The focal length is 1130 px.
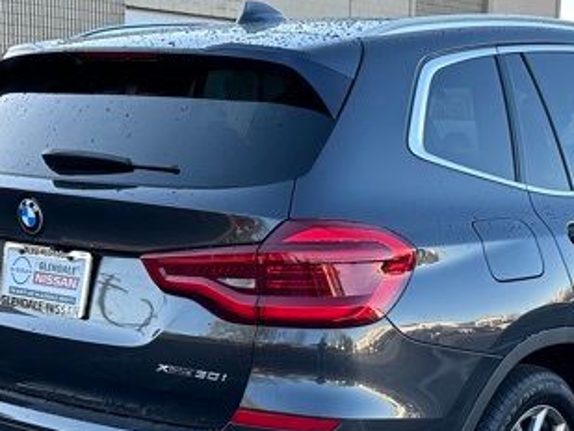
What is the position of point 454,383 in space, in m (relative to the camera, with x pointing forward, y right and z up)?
(3.07, 0.46, -0.46)

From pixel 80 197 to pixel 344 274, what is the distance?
2.58ft

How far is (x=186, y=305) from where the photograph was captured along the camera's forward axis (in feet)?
9.60

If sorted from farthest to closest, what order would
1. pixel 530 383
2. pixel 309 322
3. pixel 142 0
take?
pixel 142 0
pixel 530 383
pixel 309 322

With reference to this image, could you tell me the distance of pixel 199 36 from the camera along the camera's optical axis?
3.60 metres

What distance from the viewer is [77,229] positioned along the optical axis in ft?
10.2

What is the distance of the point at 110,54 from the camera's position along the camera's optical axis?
3.55 meters

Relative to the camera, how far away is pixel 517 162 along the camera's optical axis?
359 centimetres

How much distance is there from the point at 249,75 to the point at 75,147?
558 millimetres

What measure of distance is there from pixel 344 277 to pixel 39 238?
91cm

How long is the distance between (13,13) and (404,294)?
22005 millimetres

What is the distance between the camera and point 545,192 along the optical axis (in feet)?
11.8

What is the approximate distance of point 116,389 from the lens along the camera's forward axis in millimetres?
3056

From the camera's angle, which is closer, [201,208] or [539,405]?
[201,208]

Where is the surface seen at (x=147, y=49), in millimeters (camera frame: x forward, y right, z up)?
(3473, -418, 499)

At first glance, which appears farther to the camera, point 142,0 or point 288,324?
point 142,0

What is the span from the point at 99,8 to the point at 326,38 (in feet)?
73.0

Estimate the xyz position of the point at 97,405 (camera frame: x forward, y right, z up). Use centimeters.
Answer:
(309, -52, -52)

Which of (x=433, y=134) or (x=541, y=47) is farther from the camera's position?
(x=541, y=47)

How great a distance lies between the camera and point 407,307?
295 centimetres

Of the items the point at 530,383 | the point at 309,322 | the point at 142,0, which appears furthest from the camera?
the point at 142,0

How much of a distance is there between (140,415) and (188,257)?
0.46 m

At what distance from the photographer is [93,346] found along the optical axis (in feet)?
10.1
